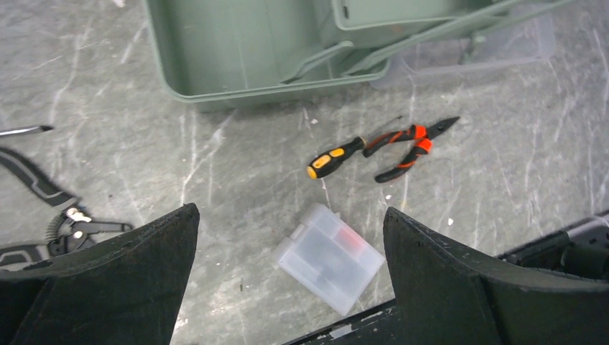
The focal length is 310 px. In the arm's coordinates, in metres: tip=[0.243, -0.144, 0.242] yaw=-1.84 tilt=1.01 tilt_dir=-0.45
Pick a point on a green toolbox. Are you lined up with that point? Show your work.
Green toolbox: pixel (238, 80)
Going straight down, the gripper lands at: (244, 206)
Offset right in the image ≈ -0.014 m
Offset up in the image ≈ 0.151 m
Image right, in the arm's axes = (cos(yaw), sin(yaw)) = (cos(-1.84), sin(-1.84)) = (-0.266, -0.964)
Image up, in the arm's axes = (-sin(yaw), cos(yaw)) = (0.964, -0.266)
Move = offset right · image right + offset up · image up = -0.014 · (-0.266, -0.964) + 0.151 · (0.964, -0.266) = (0.149, -0.027) m
Goal = tip + move = (0.243, -0.144) + (0.149, -0.027) = (0.392, -0.171) m
Length of the move = √(0.149² + (-0.027)²) = 0.151 m
Lined up (within 0.02 m)? 0.151 ≥ 0.02, so no
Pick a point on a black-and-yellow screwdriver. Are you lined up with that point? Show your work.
Black-and-yellow screwdriver: pixel (335, 157)
Going straight down, the gripper lands at: (244, 206)
Offset right in the image ≈ 0.103 m
Offset up in the image ≈ 0.060 m
Image right, in the arm's axes = (cos(yaw), sin(yaw)) = (cos(-1.84), sin(-1.84)) = (-0.266, -0.964)
Image up, in the arm's axes = (-sin(yaw), cos(yaw)) = (0.964, -0.266)
Move = offset right · image right + offset up · image up = 0.103 · (-0.266, -0.964) + 0.060 · (0.964, -0.266) = (0.030, -0.115) m
Goal = tip + move = (0.243, -0.144) + (0.030, -0.115) = (0.273, -0.259) m
Length of the move = √(0.030² + (-0.115)²) = 0.119 m
Lined up (within 0.02 m)? 0.119 ≥ 0.02, so no
